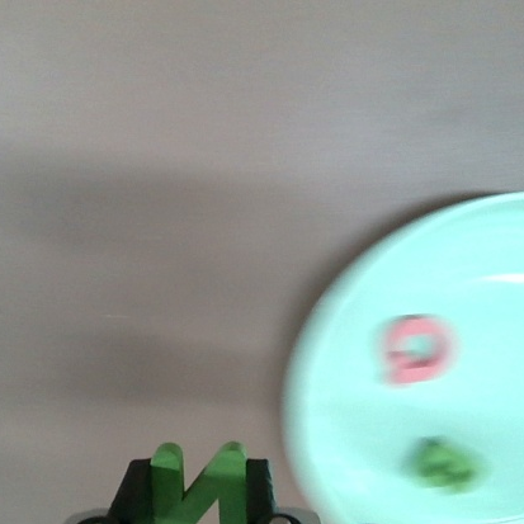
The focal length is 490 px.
For the pink-red letter seen at (416, 350) to come late in a sideways sweep across the picture, which side should the sweep start on, left or right? Answer: left
If the items were listed from top to bottom as they appear in the image, would the pink-red letter seen at (416, 350) come before the dark green letter seen at (443, 463)? Answer: yes
If fog creeps into the image from the top edge, which of the dark green letter seen at (443, 463) or the pink-red letter seen at (416, 350) is swallowed first? Answer: the pink-red letter
